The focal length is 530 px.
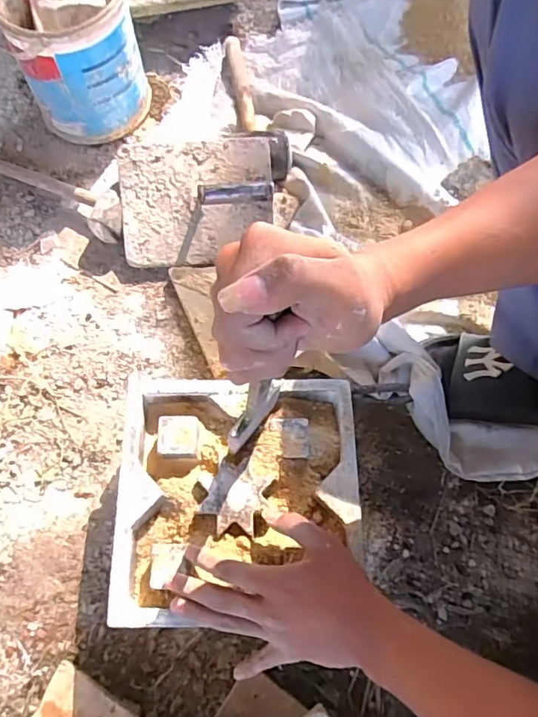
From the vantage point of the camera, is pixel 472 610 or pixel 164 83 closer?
pixel 472 610

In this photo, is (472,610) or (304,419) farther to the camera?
(472,610)

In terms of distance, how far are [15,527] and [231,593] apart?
1.047 ft

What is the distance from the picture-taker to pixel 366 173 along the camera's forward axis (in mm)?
811

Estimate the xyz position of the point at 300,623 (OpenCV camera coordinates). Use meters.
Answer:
(0.024, 0.212, 0.427)

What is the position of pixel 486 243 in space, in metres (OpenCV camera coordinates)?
(0.122, -0.065, 0.306)

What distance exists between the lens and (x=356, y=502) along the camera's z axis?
0.501 m

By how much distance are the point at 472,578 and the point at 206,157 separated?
0.617 m

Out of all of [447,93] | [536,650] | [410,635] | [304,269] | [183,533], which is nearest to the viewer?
[304,269]

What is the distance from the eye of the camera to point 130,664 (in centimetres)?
56.9

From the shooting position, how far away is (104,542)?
612 mm

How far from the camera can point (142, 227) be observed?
720mm

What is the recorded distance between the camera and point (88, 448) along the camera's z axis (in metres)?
0.648

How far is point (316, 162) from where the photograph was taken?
2.643 ft

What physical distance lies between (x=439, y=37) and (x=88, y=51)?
0.573 m

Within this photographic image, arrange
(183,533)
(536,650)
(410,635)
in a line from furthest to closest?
(536,650) → (183,533) → (410,635)

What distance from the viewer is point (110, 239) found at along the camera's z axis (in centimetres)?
72.5

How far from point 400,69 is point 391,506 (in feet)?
2.311

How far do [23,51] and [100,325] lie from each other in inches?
14.36

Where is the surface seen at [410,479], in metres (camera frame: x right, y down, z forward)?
(0.170, 0.146, 0.651)

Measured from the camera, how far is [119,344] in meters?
0.701

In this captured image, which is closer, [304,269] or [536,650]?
[304,269]

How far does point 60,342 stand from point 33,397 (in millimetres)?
80
